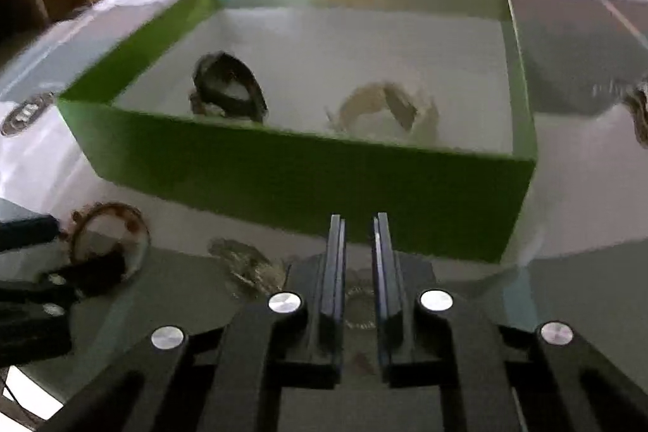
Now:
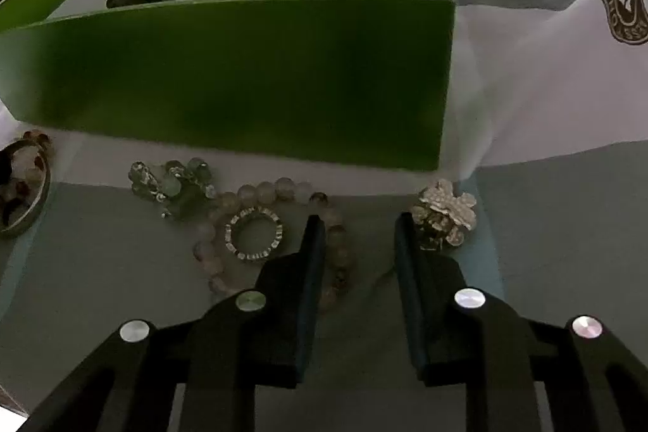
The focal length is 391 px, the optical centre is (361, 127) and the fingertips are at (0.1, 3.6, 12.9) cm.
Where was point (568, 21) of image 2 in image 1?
[601, 129]
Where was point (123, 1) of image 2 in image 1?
[209, 80]
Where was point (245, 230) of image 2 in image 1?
[348, 307]
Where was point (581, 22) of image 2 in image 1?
[612, 129]
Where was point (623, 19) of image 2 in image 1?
out of view
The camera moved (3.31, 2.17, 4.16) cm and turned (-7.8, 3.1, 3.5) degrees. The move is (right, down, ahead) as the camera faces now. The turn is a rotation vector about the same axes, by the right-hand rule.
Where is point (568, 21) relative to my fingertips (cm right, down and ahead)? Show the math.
Match in image 1: (601, 129)
Lens distortion: too large to triangulate
Depth by eye ≈ 20.5 cm
Right of the camera ≈ 12.5 cm
Down from the camera ≈ -6.4 cm
From the fingertips = (right, down, depth) − fingertips = (12.5, -6.4, 20.5) − (0.1, 3.6, 12.9) = (12.4, -10.0, 7.6) cm
Between the fingers? no
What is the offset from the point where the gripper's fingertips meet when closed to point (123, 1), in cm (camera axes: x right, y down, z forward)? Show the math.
Match in image 1: (209, 80)
Lens distortion: too large to triangulate
Depth by eye ≈ 23.4 cm
Right of the camera ≈ -17.2 cm
Down from the camera ≈ -9.1 cm
From the fingertips = (right, down, depth) − fingertips = (-17.2, -9.1, 23.4) − (0.1, 3.6, 12.9) = (-17.3, -12.7, 10.5) cm
Between the fingers? no
